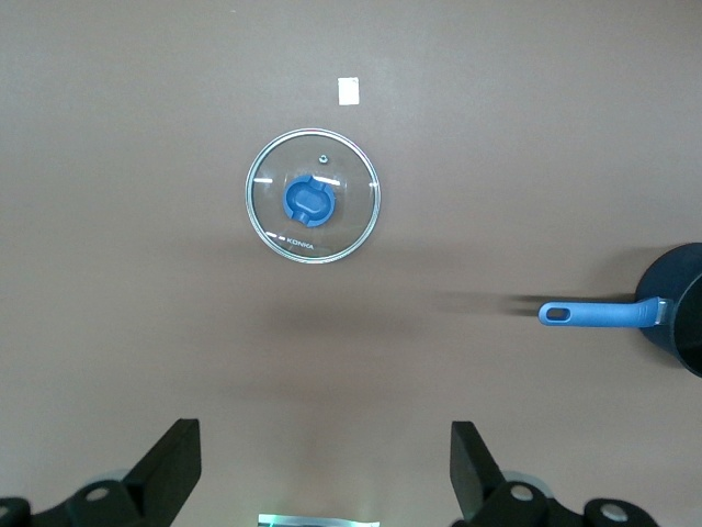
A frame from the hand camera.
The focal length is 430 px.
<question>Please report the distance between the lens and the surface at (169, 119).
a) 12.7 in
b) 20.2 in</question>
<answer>b) 20.2 in</answer>
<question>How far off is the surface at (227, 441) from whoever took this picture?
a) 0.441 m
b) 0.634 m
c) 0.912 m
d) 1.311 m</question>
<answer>b) 0.634 m</answer>
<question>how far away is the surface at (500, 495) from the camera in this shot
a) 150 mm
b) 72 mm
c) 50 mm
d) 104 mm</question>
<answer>d) 104 mm</answer>
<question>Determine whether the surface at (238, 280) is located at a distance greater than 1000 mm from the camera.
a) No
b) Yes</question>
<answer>a) No</answer>
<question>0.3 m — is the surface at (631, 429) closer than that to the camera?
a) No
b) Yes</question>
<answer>a) No</answer>
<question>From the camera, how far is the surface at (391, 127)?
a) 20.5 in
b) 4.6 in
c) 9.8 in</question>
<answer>a) 20.5 in</answer>
